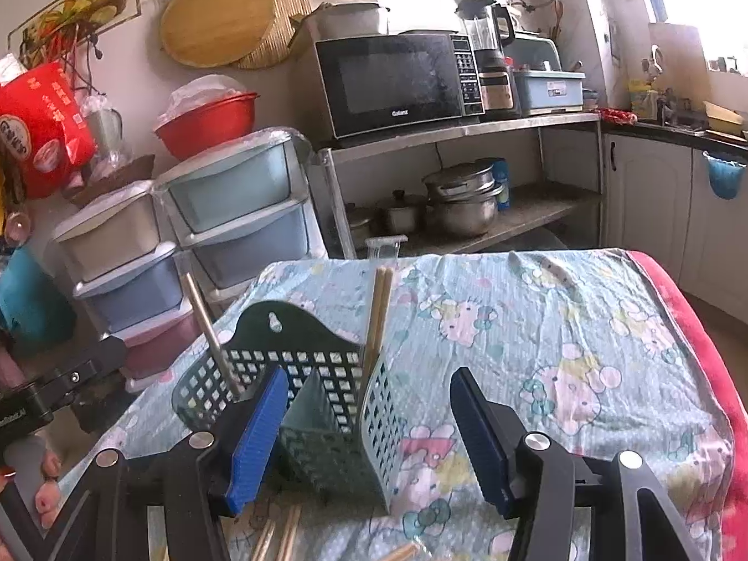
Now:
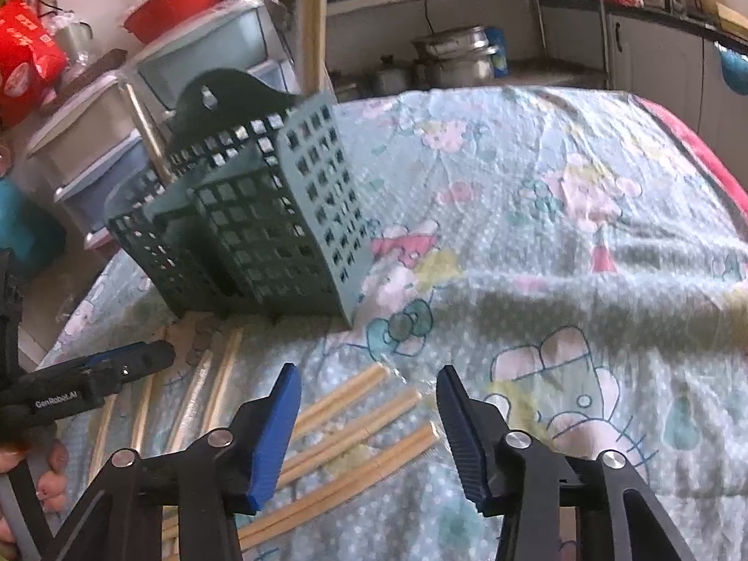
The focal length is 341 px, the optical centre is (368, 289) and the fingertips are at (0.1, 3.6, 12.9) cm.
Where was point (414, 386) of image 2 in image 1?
[437, 559]
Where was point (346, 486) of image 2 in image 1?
out of view
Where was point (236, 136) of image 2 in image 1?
[298, 359]
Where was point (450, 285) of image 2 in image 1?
[464, 489]
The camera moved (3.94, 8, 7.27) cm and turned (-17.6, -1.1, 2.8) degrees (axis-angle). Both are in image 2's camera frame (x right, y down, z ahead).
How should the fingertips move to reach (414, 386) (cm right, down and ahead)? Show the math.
Same point in image 1: (437, 559)
Lens distortion: too large to triangulate
Estimated depth ~ 16.6 cm
Right of the camera ~ 2.3 cm
Down from the camera ~ 4.9 cm
From the fingertips = (right, down, depth) - fingertips = (2.3, 4.9, 16.6) - (0.1, 3.6, 12.9) = (2.2, 1.3, 3.7) cm
If I closed now, would that point be between the fingertips? no
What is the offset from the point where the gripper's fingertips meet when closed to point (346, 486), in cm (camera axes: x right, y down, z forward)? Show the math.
Same point in image 1: out of view, so can't triangulate
Estimated depth ~ 13.7 cm
Right of the camera ~ -1.0 cm
Down from the camera ~ 9.0 cm
From the fingertips = (right, down, depth) - fingertips = (-1.0, 9.0, 13.7) - (0.1, 3.6, 12.9) = (-1.1, 5.4, 0.8) cm
If I closed now, would that point be between the fingertips? no
